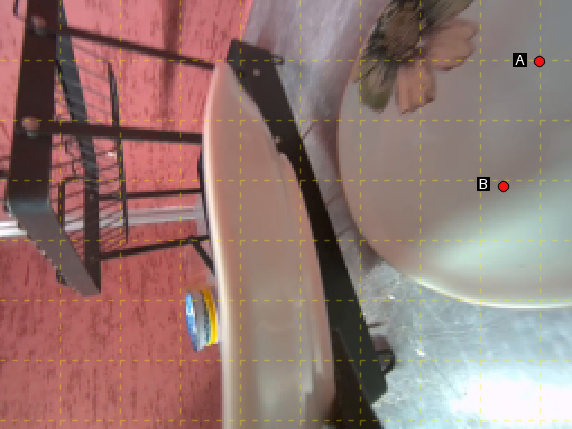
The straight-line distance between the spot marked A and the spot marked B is 6.2cm.
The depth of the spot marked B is 13.2cm.
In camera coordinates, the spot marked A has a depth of 11.2cm.
